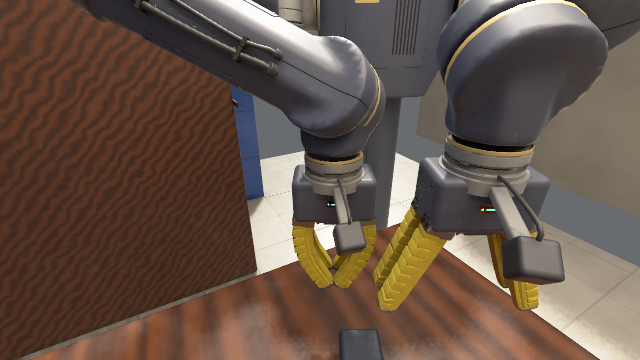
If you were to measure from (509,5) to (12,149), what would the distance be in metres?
1.365

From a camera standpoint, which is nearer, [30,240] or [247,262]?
[30,240]

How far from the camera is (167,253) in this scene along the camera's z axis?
53.28 inches

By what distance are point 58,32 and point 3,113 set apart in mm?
307

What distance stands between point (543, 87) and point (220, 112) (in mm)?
1193

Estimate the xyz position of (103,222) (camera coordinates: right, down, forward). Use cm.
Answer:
(-86.8, 17.0, 117.2)

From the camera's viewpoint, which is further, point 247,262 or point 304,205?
point 247,262

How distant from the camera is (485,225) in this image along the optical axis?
9.59 inches

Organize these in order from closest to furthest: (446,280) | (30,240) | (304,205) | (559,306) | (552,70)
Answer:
(552,70) < (304,205) < (446,280) < (30,240) < (559,306)

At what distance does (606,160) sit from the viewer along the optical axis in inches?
85.72

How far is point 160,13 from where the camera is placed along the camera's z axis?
0.788 feet

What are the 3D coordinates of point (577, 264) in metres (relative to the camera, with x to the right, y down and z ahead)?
(1.478, 0.485, 1.678)

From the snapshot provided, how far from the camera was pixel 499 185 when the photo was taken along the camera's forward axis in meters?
0.218

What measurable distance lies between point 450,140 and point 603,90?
2.758 meters

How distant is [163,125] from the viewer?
113.7cm

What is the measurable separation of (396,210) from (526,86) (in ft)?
6.859

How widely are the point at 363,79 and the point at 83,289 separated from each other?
60.60 inches

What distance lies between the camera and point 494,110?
0.198 meters

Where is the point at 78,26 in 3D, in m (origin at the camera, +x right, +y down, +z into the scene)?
(-0.756, -0.481, 0.916)

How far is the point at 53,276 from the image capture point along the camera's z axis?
116.4 centimetres

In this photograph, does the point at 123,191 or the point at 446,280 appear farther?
the point at 123,191

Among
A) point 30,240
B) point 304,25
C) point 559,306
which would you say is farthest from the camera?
point 559,306

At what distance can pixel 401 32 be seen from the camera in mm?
640
